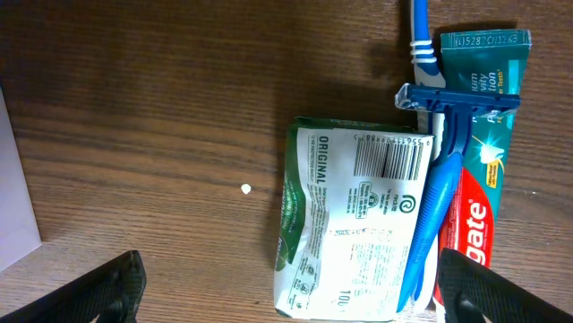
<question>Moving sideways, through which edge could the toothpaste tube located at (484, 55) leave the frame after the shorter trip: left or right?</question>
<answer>right</answer>
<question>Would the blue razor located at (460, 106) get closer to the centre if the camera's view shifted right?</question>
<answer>yes</answer>
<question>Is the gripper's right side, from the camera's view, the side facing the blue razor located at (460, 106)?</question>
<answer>yes</answer>
